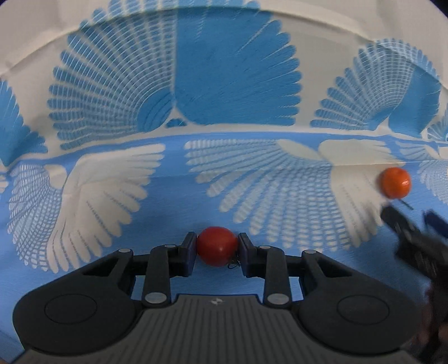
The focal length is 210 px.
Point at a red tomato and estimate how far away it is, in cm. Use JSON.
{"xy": [217, 244], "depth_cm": 13.2}
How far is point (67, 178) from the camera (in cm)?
20.1
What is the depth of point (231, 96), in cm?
19.2
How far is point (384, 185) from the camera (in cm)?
18.6
